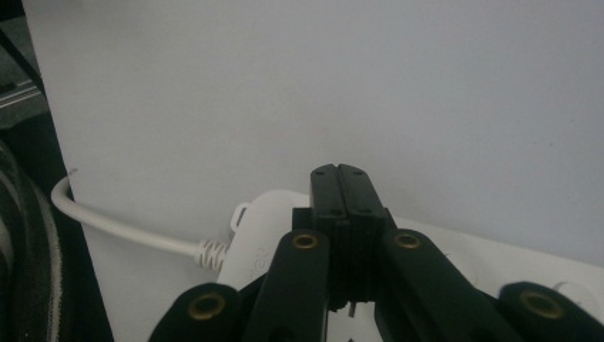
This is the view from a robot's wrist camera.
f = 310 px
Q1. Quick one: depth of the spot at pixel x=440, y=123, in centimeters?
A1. 18.8

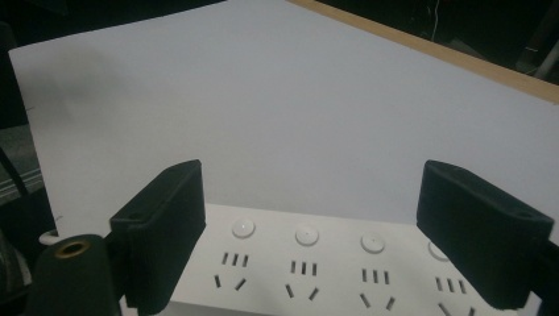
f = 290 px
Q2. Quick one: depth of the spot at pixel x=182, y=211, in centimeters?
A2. 7.7

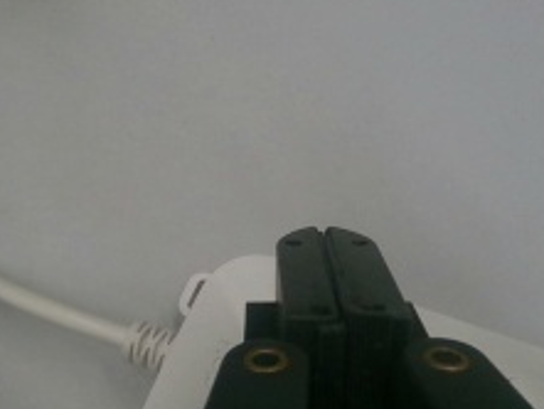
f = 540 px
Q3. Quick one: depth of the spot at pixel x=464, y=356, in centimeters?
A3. 7.1

